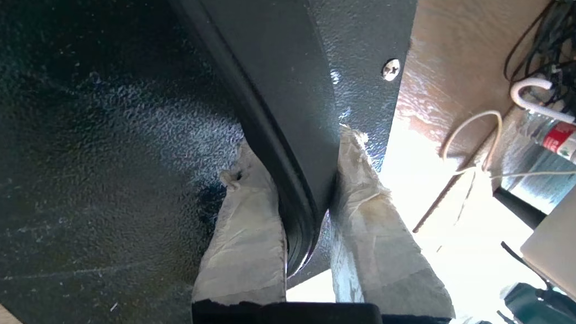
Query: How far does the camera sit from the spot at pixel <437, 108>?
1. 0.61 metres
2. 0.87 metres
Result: 1
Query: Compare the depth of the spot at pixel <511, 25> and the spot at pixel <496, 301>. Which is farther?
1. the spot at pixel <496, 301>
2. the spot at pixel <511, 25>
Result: 1
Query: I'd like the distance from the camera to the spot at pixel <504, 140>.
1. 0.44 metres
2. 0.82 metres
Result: 2
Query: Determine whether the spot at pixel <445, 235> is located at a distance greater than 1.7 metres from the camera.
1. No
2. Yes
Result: 1
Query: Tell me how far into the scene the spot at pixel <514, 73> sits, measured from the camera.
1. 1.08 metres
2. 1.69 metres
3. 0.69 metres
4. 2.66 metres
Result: 3
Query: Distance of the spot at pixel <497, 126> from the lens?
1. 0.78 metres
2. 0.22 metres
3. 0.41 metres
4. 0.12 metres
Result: 1
